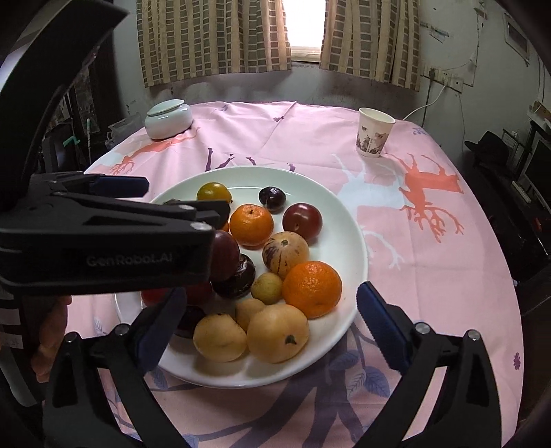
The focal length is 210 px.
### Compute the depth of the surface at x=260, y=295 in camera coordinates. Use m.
0.165 m

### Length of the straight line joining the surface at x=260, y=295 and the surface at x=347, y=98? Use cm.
108.2 cm

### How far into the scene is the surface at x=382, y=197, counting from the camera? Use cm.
27.4 cm

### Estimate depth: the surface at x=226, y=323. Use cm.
13.4 cm

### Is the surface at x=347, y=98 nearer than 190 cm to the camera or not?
yes

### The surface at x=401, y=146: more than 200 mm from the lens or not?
yes

